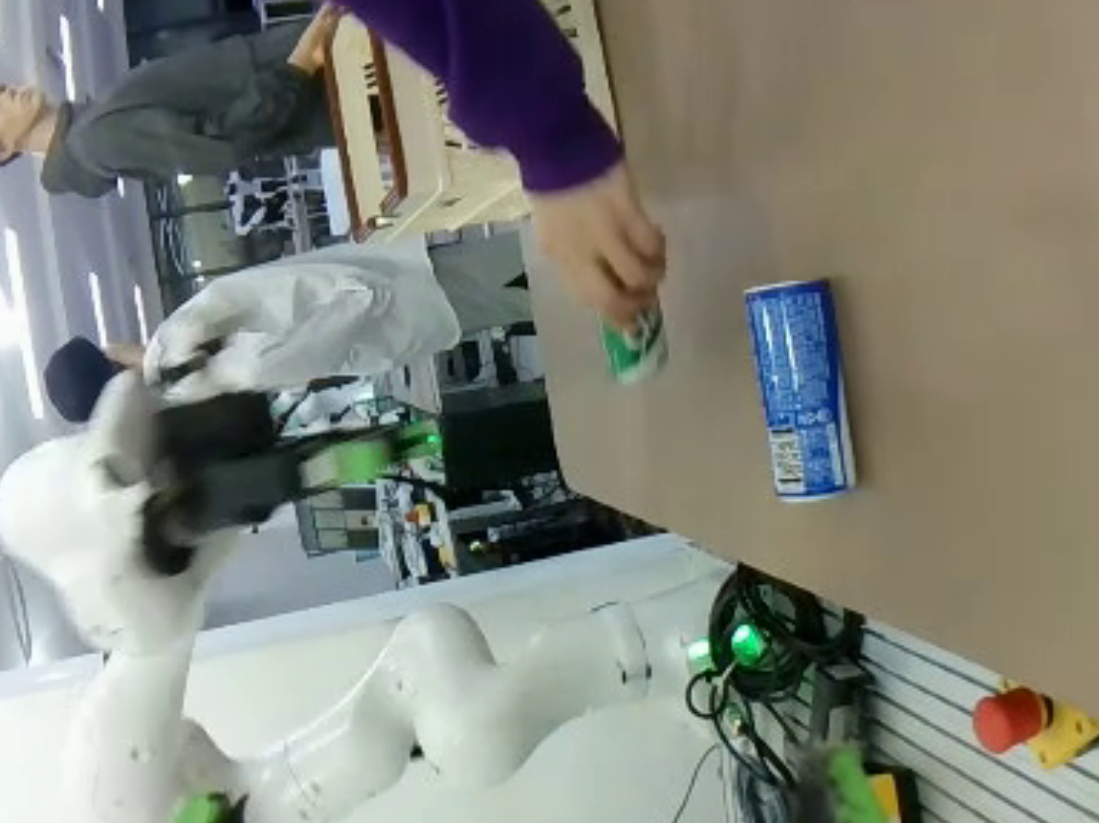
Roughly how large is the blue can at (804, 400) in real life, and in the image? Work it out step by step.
Real span ≈ 13.3 cm
Edges: (786, 285), (820, 500)
Apparent span = √((820 − 786)² + (500 − 285)²) = 218 px
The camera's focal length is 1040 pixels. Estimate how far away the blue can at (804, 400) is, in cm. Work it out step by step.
Depth = focal length × real span / apparent span = 1040 × 13.3 / 218 = 63.4 cm
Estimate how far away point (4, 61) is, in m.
4.010
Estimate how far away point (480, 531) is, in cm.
293.7
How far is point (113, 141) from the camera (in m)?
1.899
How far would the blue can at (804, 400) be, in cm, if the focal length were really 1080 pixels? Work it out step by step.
Depth = focal length × real span / apparent span = 1080 × 13.3 / 218 = 65.9 cm
